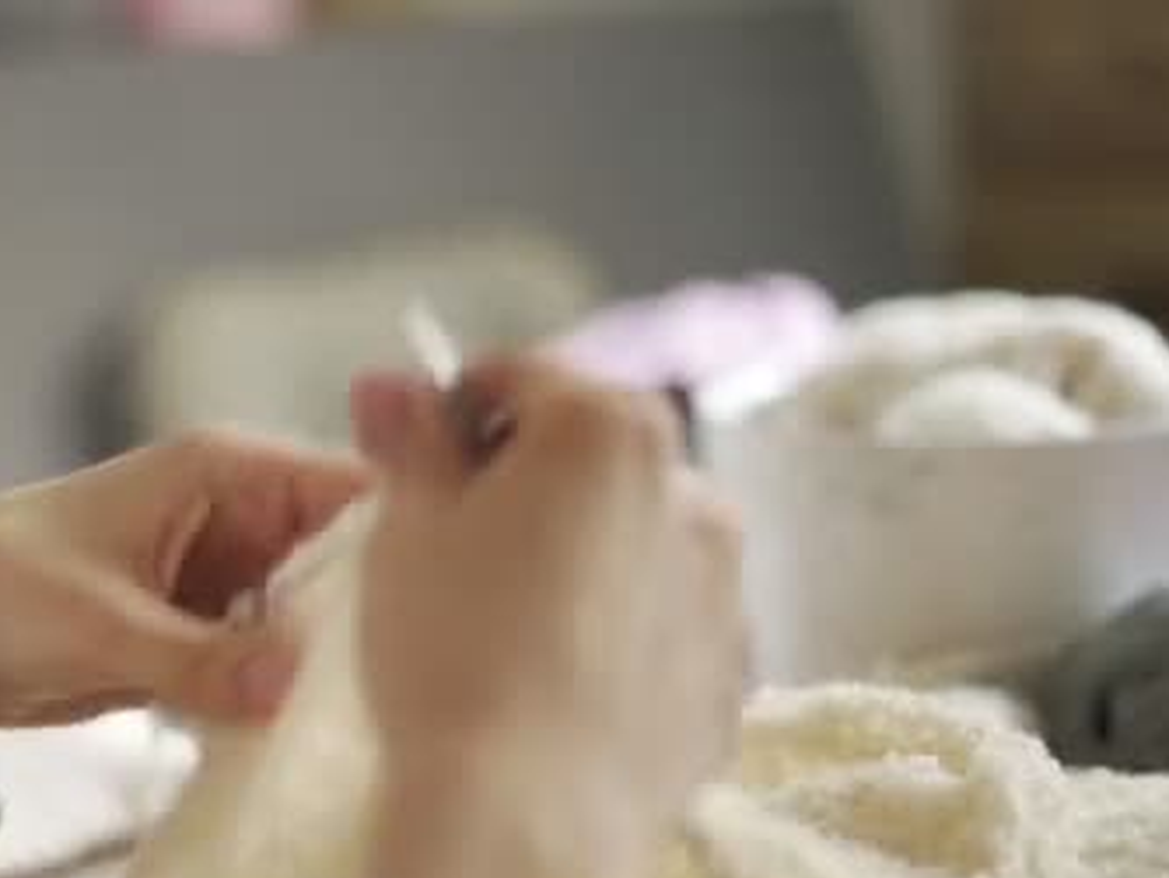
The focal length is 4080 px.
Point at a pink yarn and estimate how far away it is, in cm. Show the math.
Position in the image: (705, 334)
Edge pixels: (551, 351), (838, 313)
Span in pixels = √((838 − 551)² + (351 − 313)²) = 290 px
True span ≈ 11.7 cm
Distance from the camera = focal length × true span ÷ span in pixels = 4080 × 11.7 ÷ 290 = 164.6 cm
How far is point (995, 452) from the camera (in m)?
1.099
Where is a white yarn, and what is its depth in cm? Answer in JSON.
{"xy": [992, 369], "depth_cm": 114.3}
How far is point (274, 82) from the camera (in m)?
2.283
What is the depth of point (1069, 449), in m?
1.094
